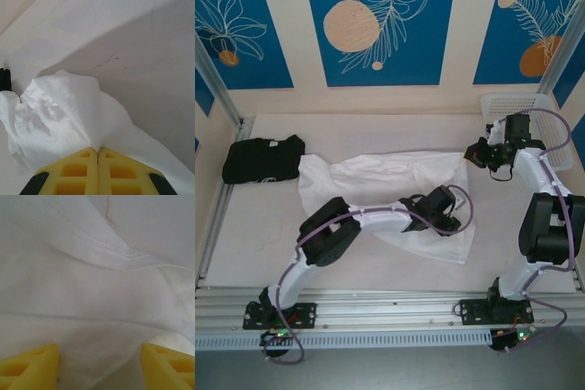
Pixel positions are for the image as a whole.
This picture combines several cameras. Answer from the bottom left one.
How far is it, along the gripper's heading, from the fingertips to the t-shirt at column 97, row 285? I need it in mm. 34
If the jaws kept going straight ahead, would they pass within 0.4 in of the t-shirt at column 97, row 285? no
